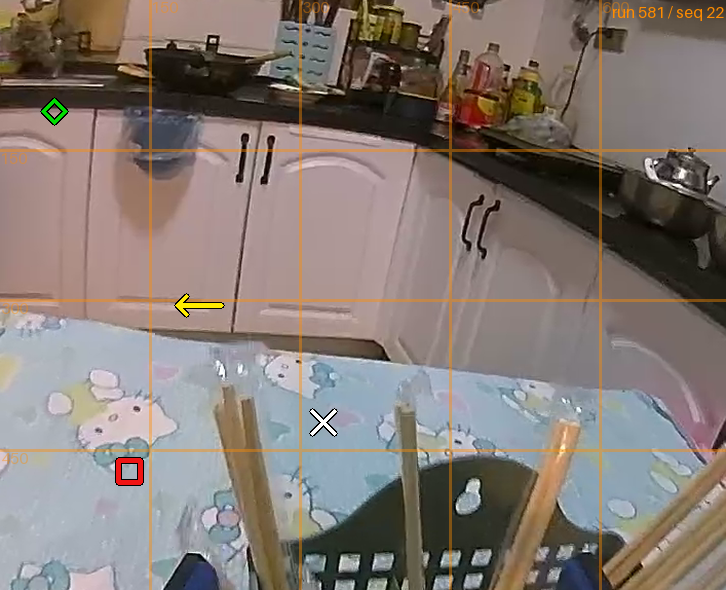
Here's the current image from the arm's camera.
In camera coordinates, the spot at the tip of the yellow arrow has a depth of 1.7 metres.
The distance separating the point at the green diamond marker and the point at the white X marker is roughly 1.2 metres.
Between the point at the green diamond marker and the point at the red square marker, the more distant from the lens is the point at the green diamond marker.
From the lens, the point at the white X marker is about 0.5 metres away.
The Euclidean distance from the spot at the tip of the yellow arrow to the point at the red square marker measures 1.3 metres.
